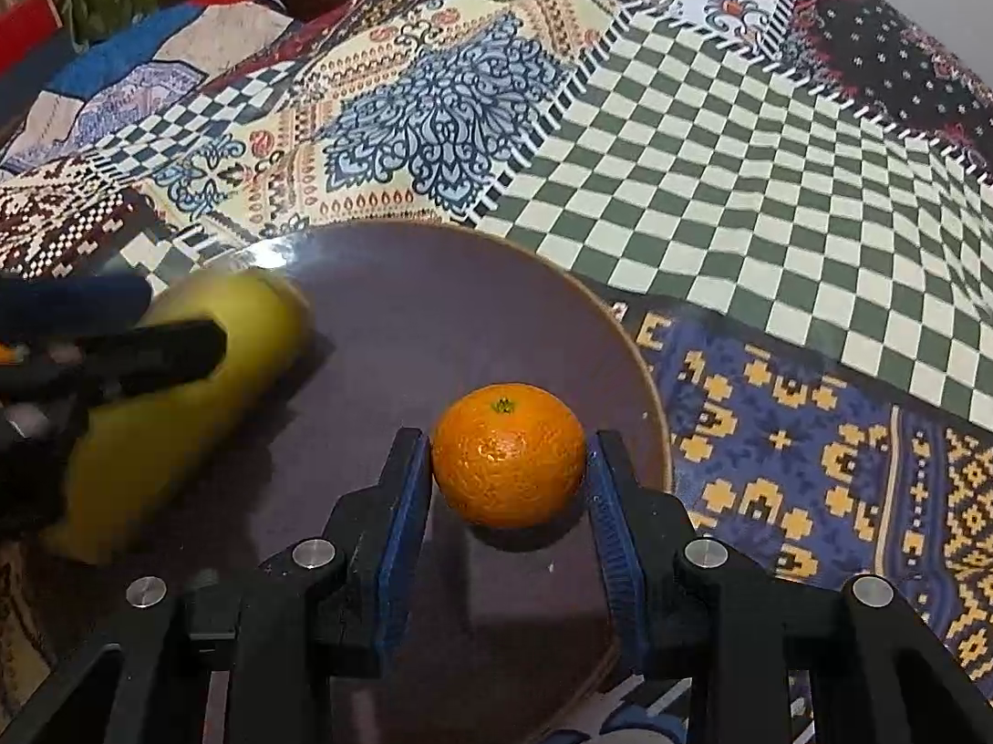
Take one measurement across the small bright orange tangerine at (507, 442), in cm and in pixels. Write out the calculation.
True span ~ 3.1 cm
Edges: (505, 384), (512, 528)
Span in the image = sqrt((512 - 505)**2 + (528 - 384)**2) = 144 px
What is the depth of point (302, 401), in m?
0.162
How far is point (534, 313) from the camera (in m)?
0.174
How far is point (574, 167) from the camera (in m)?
0.240
